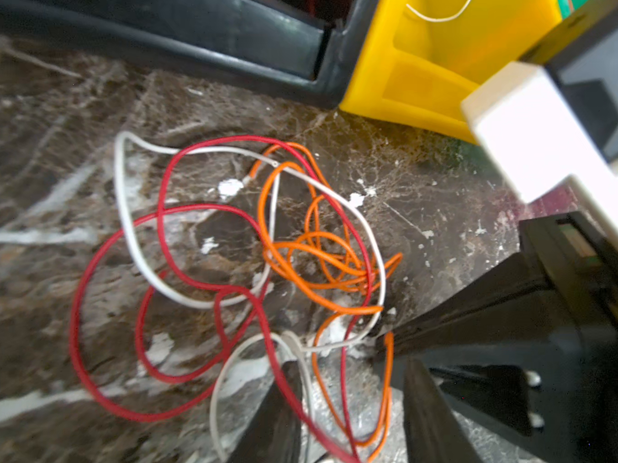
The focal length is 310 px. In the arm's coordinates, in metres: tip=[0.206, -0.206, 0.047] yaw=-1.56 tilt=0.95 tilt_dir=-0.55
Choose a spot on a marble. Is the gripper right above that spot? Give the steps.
Marble: at (24, 107)
Where the gripper would land: (294, 360)
Gap right in the image ~ -0.093 m
Gap up in the image ~ 0.074 m
Image right, in the arm's axes = (cos(yaw), sin(yaw)) = (cos(-1.56), sin(-1.56)) = (0.011, -1.000)
Image up, in the arm's axes = (-sin(yaw), cos(yaw)) = (1.000, 0.011)
Move = gap right * image right + gap up * image up = -0.093 * (0.011, -1.000) + 0.074 * (1.000, 0.011) = (0.073, 0.094) m
Target = tip + move = (0.206, -0.206) + (0.073, 0.094) = (0.279, -0.112) m
Distance to move = sqrt(0.073**2 + 0.094**2) = 0.119 m
Lined up (within 0.02 m)? 0.119 >= 0.02, so no
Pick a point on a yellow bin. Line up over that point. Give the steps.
Yellow bin: at (424, 65)
Where the gripper would land: (294, 360)
Gap right in the image ~ 0.034 m
Gap up in the image ~ 0.118 m
Image right, in the arm's axes = (cos(yaw), sin(yaw)) = (cos(-1.56), sin(-1.56)) = (0.011, -1.000)
Image up, in the arm's axes = (-sin(yaw), cos(yaw)) = (1.000, 0.011)
Move = gap right * image right + gap up * image up = 0.034 * (0.011, -1.000) + 0.118 * (1.000, 0.011) = (0.118, -0.033) m
Target = tip + move = (0.206, -0.206) + (0.118, -0.033) = (0.324, -0.239) m
Distance to move = sqrt(0.118**2 + (-0.033)**2) = 0.123 m
Lined up before the move (within 0.02 m)? 0.123 >= 0.02, so no
